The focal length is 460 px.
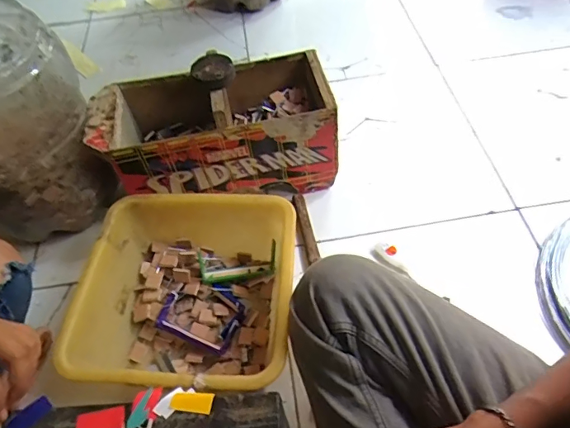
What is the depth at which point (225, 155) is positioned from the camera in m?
0.71

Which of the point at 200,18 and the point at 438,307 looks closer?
the point at 438,307

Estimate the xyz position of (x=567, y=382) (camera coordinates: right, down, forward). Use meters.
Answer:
(0.230, 0.137, 0.373)

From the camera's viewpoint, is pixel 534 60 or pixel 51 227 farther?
pixel 534 60

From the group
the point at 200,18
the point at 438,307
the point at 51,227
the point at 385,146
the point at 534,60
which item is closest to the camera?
the point at 438,307

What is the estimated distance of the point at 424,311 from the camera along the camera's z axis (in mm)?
484

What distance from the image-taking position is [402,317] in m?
0.48

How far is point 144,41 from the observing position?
1070mm

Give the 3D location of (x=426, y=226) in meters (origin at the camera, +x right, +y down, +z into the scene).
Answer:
(0.235, 0.021, 0.769)

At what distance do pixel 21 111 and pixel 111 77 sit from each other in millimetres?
473

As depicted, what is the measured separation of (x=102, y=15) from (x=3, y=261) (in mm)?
805

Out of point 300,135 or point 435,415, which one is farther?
point 300,135

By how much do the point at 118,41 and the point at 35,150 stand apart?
0.52 m

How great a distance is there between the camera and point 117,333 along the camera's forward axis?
628mm

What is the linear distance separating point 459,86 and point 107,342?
0.89 meters

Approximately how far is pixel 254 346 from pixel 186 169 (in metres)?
0.28

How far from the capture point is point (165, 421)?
1.338 ft

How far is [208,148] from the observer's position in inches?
27.21

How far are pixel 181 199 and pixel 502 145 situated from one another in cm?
80.9

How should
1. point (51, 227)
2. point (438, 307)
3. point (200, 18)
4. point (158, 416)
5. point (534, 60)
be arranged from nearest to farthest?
point (158, 416) < point (438, 307) < point (51, 227) < point (534, 60) < point (200, 18)

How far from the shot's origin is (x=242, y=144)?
696 millimetres

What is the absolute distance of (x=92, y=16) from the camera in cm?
116.0

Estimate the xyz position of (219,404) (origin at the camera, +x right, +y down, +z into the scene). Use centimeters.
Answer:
(-5.8, 16.9, 41.4)
